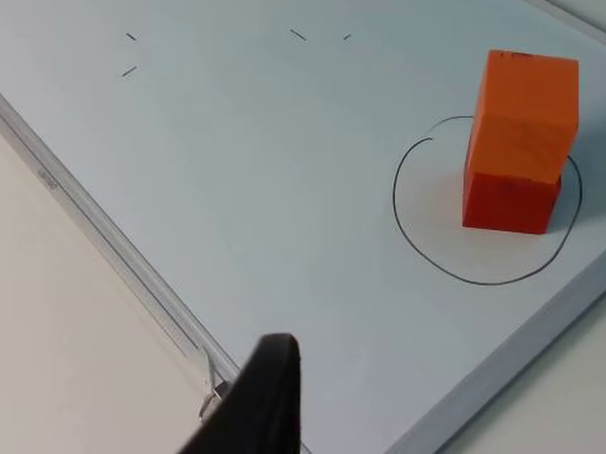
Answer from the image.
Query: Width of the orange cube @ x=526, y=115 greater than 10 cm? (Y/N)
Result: N.
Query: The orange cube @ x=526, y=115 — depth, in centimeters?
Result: Close to 40.4 cm.
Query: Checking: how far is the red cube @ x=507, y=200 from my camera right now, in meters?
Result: I'd estimate 0.455 m.
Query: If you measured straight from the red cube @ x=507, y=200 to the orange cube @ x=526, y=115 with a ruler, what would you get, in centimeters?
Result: 6.9 cm
